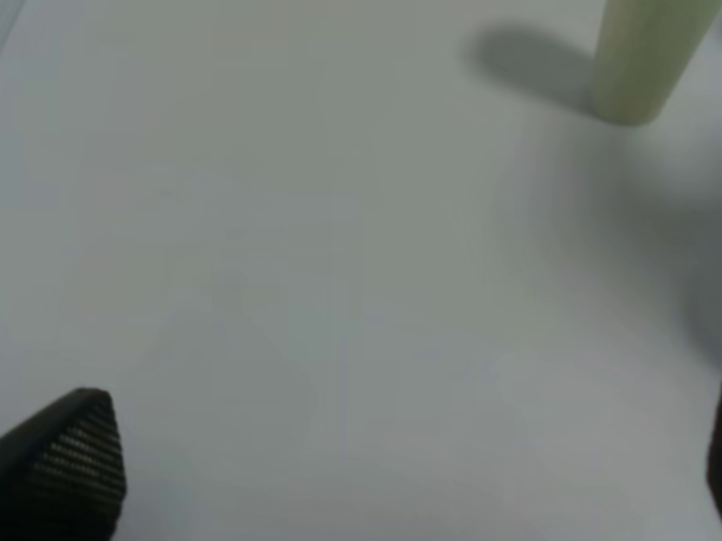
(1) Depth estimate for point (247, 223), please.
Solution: 41.7 centimetres.
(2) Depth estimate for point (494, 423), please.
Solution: 33.8 centimetres.
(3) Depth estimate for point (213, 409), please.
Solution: 34.5 centimetres.
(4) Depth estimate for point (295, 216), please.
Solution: 42.0 centimetres.
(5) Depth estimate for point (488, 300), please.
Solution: 38.1 centimetres.
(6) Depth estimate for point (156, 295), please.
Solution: 38.7 centimetres.
